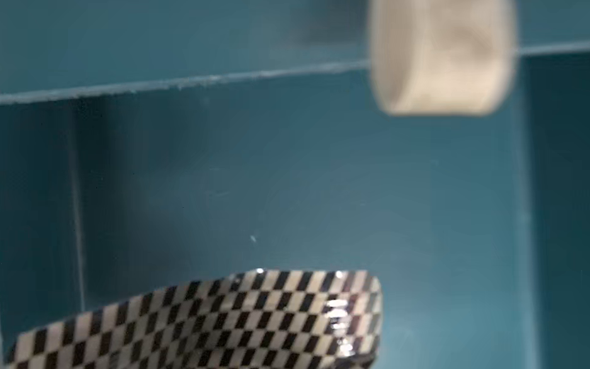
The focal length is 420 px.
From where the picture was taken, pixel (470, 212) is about 175 mm away.
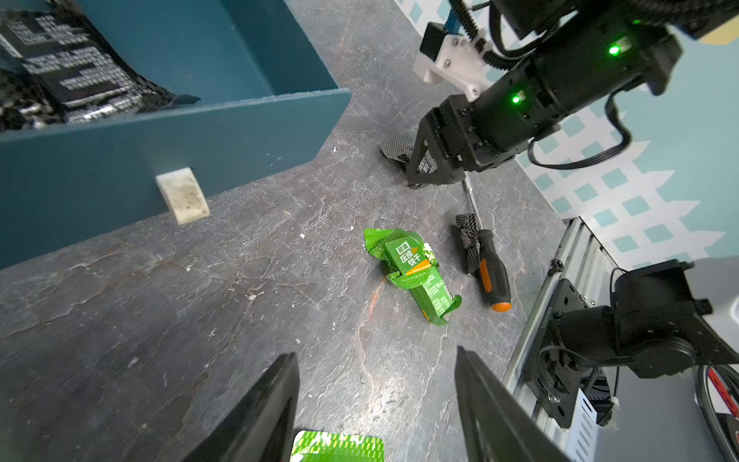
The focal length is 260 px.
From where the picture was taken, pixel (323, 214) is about 259 mm away.
